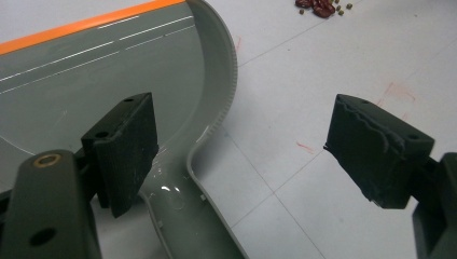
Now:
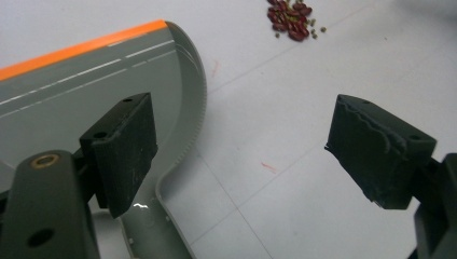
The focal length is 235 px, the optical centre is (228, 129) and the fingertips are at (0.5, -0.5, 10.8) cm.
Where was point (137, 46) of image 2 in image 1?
[152, 22]
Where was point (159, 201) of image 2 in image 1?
[192, 178]
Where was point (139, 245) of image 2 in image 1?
[169, 229]
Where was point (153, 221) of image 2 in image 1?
[184, 203]
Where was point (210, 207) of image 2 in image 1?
[244, 191]
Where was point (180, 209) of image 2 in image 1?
[214, 190]
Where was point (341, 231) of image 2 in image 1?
[392, 218]
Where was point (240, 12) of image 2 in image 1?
out of view
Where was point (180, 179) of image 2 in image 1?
[208, 160]
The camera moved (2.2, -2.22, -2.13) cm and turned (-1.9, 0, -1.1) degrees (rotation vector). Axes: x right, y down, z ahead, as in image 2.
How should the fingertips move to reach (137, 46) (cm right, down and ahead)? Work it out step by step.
In image 1: (152, 22)
Lens distortion: small
Without the rotation = (152, 22) rotated by (1.9, 0, 1.1) degrees = (153, 11)
Disparity in y = 11 − 46 = -35 px
Pixels from centre = 11 − 129 = -118 px
Depth = (focal length × move down − pixels from centre × move ahead) / disparity = (235 × (-2.22) − (-118) × (-2.13)) / (-35) = (-521.7 − 251.34) / (-35) = -773.04 / (-35) = 22.1 cm
Right of the camera = (x − centre x) × depth / focal length = (137 − 228) × 22.1 / 235 = -8.6 cm
Down from the camera = (y − centre y) × depth / focal length = (46 − 129) × 22.1 / 235 = -7.8 cm
Offset = (right, down, depth) − fingertips = (-8.6, -7.8, 22.1) − (0.5, -0.5, 10.8) = (-9.1, -7.3, 11.3) cm
Between the fingers? no
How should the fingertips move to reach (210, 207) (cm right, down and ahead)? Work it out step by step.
In image 1: (244, 191)
Lens distortion: small
Without the rotation = (244, 191) rotated by (1.9, 0, 1.1) degrees = (243, 183)
Disparity in x = 243 − 210 = 33 px
Pixels from centre = 243 − 228 = 15 px
Depth = (focal length × move right − pixels from centre × move ahead) / disparity = (235 × 2.2 − 15 × (-2.13)) / 33 = (517 − (-31.95)) / 33 = 548.95 / 33 = 16.6 cm
Right of the camera = (x − centre x) × depth / focal length = (210 − 228) × 16.6 / 235 = -1.3 cm
Down from the camera = (y − centre y) × depth / focal length = (207 − 129) × 16.6 / 235 = 5.5 cm
Offset = (right, down, depth) − fingertips = (-1.3, 5.5, 16.6) − (0.5, -0.5, 10.8) = (-1.8, 6.0, 5.8) cm
Between the fingers? no
